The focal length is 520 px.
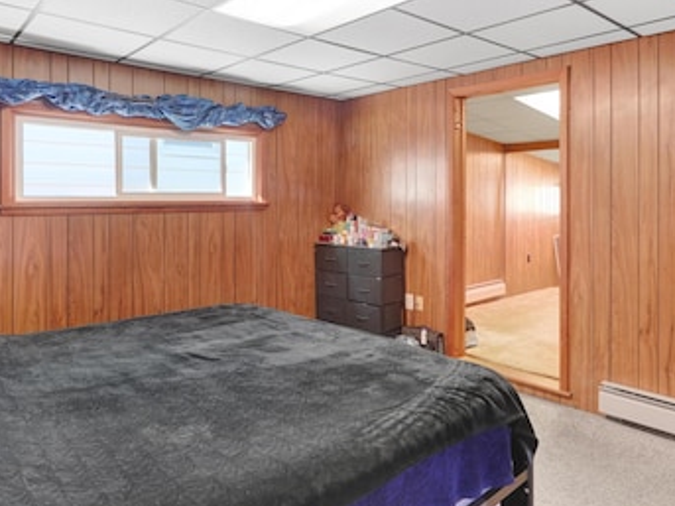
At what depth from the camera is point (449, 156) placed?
440 centimetres

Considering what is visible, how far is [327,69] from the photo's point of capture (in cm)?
404

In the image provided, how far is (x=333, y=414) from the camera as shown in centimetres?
188

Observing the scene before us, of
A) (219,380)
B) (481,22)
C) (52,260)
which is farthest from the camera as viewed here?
(52,260)

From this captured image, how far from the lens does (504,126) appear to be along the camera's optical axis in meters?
6.61

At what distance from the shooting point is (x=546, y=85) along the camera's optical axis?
3.78 metres

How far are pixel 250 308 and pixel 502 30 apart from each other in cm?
240

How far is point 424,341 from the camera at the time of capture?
15.3 ft

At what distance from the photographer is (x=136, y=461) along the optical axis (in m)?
1.55

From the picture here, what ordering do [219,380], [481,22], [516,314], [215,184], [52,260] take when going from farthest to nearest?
[516,314], [215,184], [52,260], [481,22], [219,380]

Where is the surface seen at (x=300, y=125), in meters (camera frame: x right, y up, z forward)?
(-0.37, 1.29, 5.02)

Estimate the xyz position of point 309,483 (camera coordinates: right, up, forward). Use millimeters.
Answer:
(-75, -617, 1487)

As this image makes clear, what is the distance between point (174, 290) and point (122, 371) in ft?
6.75

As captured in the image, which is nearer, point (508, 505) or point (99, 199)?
point (508, 505)

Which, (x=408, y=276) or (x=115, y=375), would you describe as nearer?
(x=115, y=375)

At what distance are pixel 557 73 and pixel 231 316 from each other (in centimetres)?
286

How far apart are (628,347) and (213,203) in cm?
332

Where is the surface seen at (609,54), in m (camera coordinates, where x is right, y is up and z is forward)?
(1.84, 1.36, 3.38)

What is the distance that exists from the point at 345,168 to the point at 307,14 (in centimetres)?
256

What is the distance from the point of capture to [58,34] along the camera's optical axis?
3180mm

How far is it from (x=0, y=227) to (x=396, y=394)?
2939 millimetres

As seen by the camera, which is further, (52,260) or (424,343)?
(424,343)

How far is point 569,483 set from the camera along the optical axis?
9.05 feet
